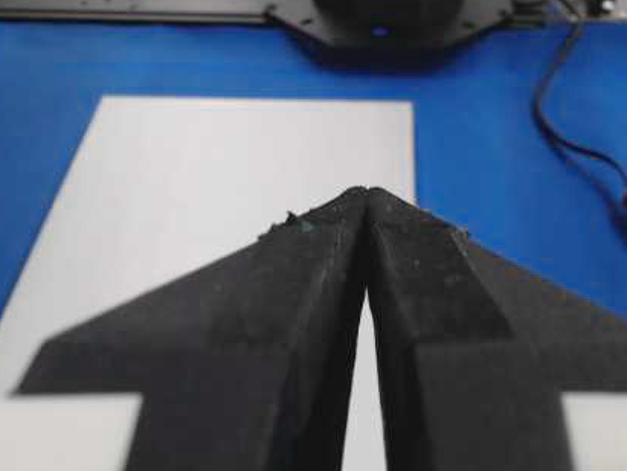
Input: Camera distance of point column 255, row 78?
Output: 0.681m.
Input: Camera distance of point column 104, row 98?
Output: 0.660m.
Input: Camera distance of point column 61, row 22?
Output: 0.755m.
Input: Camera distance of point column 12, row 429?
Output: 0.069m.
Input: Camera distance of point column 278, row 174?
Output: 0.580m.
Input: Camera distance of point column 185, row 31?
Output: 0.743m.
